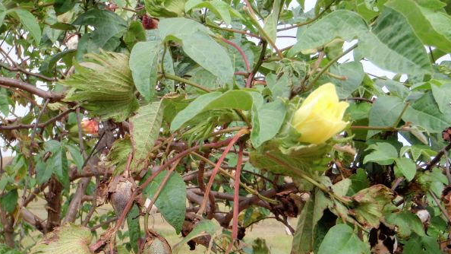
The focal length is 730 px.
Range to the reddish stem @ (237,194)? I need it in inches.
The reddish stem @ (237,194) sits about 20.6 in away.

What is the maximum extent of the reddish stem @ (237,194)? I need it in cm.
That's around 6.8 cm.

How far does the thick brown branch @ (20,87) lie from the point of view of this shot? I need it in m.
The depth is 0.837 m.

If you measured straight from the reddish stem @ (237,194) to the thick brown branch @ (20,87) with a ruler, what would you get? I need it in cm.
Roughly 41.3 cm.

